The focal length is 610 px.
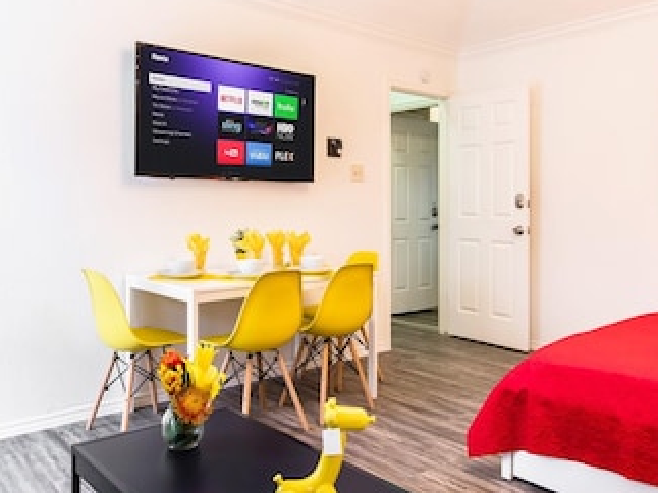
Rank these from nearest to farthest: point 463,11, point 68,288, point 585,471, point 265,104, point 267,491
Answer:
point 267,491, point 585,471, point 68,288, point 265,104, point 463,11

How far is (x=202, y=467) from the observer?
5.57 feet

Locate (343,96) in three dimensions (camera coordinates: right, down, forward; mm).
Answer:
(103, -1111, 4470)

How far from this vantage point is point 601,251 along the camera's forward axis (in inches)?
178

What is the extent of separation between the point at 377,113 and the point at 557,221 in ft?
5.35

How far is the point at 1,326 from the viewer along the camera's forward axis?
3.04 metres

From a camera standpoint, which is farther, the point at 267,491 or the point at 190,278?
the point at 190,278

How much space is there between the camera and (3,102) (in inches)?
117

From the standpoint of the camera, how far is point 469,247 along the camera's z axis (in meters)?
5.19

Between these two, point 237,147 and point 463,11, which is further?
point 463,11

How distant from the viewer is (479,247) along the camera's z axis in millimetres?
5100

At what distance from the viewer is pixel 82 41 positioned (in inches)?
126

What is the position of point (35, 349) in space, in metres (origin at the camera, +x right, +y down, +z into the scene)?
(-1.52, 0.53, 3.16)

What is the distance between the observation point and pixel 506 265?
4898mm

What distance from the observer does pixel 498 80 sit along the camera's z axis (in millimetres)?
5095

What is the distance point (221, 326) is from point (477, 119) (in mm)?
2752

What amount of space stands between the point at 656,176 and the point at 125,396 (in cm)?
375

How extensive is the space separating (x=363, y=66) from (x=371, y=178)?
0.85m

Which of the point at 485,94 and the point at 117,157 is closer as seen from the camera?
the point at 117,157

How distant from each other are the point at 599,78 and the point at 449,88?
125 centimetres

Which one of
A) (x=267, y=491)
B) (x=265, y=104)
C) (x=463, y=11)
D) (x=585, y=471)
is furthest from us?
(x=463, y=11)

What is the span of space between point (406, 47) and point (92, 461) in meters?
4.04

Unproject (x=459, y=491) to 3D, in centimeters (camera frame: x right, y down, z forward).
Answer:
(53, 100, 253)
